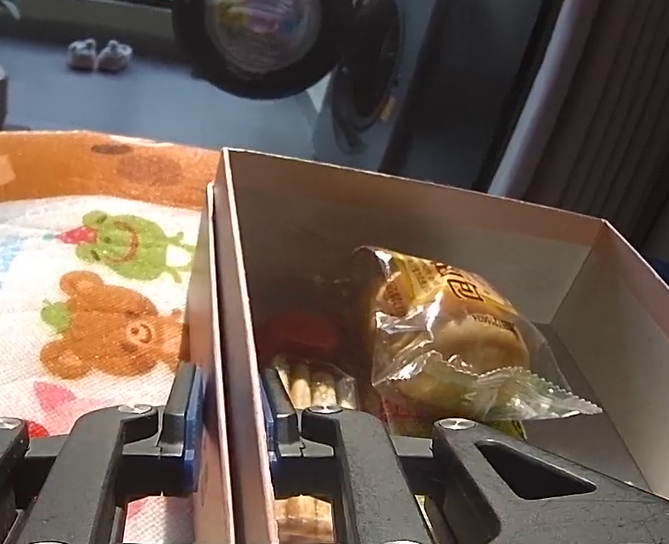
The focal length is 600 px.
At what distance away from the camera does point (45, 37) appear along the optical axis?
2.096 m

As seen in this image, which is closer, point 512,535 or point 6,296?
point 512,535

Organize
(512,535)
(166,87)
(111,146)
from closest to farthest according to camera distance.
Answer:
(512,535), (111,146), (166,87)

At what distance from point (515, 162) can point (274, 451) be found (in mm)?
807

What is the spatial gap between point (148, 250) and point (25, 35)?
234.3 centimetres

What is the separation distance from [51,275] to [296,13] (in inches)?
61.03

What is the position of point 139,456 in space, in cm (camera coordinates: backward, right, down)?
(-9.3, -3.1, 3.1)

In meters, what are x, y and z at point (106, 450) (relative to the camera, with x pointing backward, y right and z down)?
(-0.082, -0.033, 0.027)

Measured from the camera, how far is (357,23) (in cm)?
158.6

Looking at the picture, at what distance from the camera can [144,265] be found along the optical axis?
24.9 cm

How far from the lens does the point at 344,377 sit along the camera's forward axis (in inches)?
8.25

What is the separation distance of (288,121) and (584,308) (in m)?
1.777

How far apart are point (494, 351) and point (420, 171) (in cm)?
102.5

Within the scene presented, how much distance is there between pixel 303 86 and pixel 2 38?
129.3 cm

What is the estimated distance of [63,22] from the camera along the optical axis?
2123mm

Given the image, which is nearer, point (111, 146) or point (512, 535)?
point (512, 535)

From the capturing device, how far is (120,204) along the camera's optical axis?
0.935 ft

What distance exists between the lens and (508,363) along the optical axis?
194mm

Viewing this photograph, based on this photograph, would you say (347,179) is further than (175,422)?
Yes

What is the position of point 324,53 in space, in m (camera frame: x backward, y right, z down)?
(-1.655, -0.016, -0.622)

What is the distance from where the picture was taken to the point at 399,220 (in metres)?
0.254

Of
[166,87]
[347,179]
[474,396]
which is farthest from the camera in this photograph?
[166,87]

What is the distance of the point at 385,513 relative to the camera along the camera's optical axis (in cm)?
7.1
